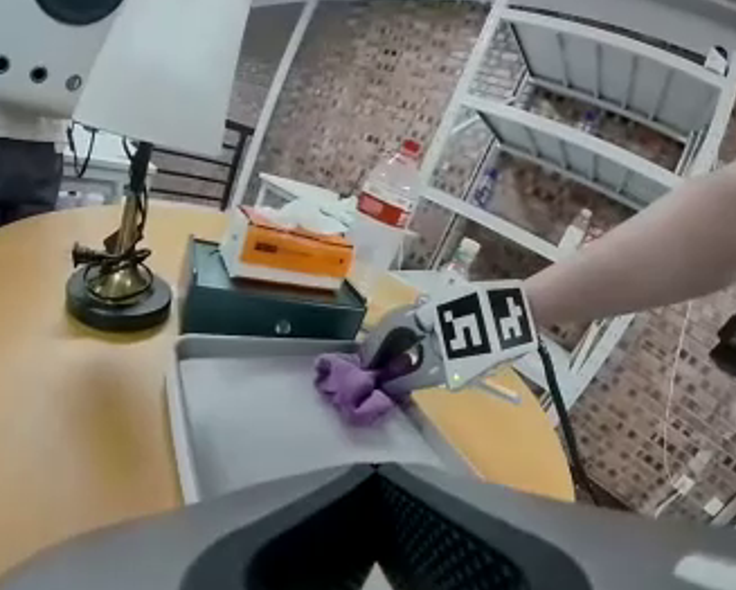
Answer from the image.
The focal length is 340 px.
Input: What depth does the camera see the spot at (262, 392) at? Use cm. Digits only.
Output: 37.4
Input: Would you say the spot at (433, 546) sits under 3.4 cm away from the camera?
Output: No
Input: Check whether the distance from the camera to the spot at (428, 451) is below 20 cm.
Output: No
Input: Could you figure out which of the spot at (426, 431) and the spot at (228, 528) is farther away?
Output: spot at (426, 431)
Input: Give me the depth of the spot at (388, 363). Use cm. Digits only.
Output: 39.6
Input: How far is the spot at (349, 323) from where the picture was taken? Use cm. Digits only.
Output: 49.2
